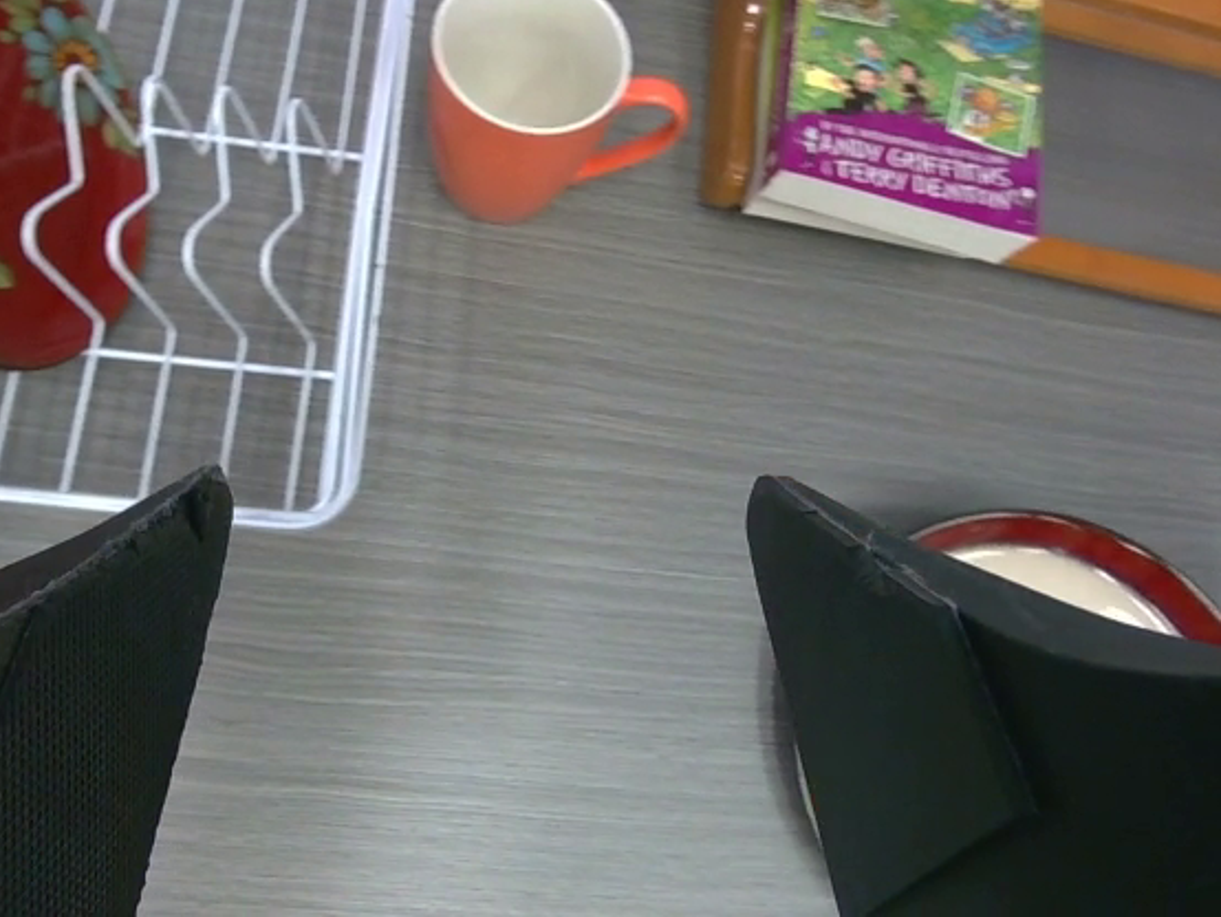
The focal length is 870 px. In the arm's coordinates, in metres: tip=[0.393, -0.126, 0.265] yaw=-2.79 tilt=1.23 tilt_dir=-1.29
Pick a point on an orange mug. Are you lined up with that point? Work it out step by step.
Orange mug: pixel (532, 78)
Going straight down, the gripper lands at: (405, 621)
Gap right in the picture ≈ 0.048 m
Gap up in the picture ≈ 0.250 m
Picture right, in the arm's axes = (cos(yaw), sin(yaw)) = (cos(-2.79), sin(-2.79)) = (-0.939, -0.344)
Picture up, in the arm's axes = (-sin(yaw), cos(yaw)) = (0.344, -0.939)
Move = gap right * picture right + gap up * picture up = 0.048 * (-0.939, -0.344) + 0.250 * (0.344, -0.939) = (0.041, -0.251) m
New position = tip + move = (0.393, -0.126) + (0.041, -0.251) = (0.434, -0.377) m
Distance to move = sqrt(0.041^2 + (-0.251)^2) = 0.254 m
Lined up (within 0.02 m)? 0.254 >= 0.02, so no
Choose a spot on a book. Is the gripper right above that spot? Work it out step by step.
Book: pixel (900, 113)
Going straight down, the gripper lands at: (405, 621)
Gap right in the picture ≈ 0.220 m
Gap up in the picture ≈ 0.227 m
Picture right, in the arm's axes = (cos(yaw), sin(yaw)) = (cos(-2.79), sin(-2.79)) = (-0.939, -0.344)
Picture up, in the arm's axes = (-sin(yaw), cos(yaw)) = (0.344, -0.939)
Move = gap right * picture right + gap up * picture up = 0.220 * (-0.939, -0.344) + 0.227 * (0.344, -0.939) = (-0.128, -0.289) m
New position = tip + move = (0.393, -0.126) + (-0.128, -0.289) = (0.265, -0.415) m
Distance to move = sqrt((-0.128)^2 + (-0.289)^2) = 0.316 m
Lined up (within 0.02 m)? 0.316 >= 0.02, so no
